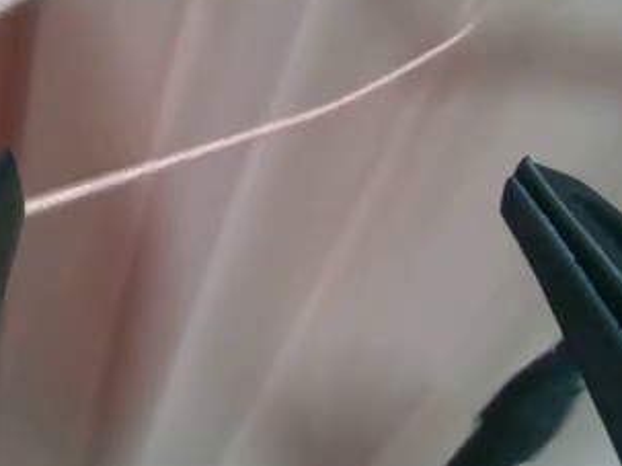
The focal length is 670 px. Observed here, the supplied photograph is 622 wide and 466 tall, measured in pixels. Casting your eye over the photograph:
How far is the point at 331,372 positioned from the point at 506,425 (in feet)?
1.072

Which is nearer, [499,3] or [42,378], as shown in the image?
[499,3]

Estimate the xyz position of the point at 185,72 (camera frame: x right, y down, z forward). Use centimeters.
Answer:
(-9.7, -12.4, 50.3)

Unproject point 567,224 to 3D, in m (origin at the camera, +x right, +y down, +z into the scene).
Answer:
(0.047, -0.002, 0.131)

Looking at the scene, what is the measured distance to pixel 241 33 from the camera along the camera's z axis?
1.583 ft

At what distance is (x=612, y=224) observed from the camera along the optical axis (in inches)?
5.11

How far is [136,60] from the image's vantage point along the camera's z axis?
501mm

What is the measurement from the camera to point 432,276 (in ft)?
1.953

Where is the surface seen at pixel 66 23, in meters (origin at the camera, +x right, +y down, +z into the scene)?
(-0.189, -0.162, 0.489)

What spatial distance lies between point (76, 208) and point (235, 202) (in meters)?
0.153

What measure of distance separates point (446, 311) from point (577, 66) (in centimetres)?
24.1

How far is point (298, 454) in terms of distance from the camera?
2.509 ft

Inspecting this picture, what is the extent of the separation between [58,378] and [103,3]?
0.452m

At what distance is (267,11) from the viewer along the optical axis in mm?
472

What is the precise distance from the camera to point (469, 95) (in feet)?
1.618

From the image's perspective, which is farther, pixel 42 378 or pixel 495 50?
pixel 42 378

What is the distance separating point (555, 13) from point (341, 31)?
139 millimetres

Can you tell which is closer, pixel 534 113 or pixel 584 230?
pixel 584 230

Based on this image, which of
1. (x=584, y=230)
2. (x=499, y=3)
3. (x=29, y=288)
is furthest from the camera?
(x=29, y=288)

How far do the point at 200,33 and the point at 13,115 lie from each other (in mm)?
191

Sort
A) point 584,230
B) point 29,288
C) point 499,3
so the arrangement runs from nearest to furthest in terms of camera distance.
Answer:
1. point 584,230
2. point 499,3
3. point 29,288

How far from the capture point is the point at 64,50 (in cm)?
50.2

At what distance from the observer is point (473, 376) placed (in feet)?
2.195
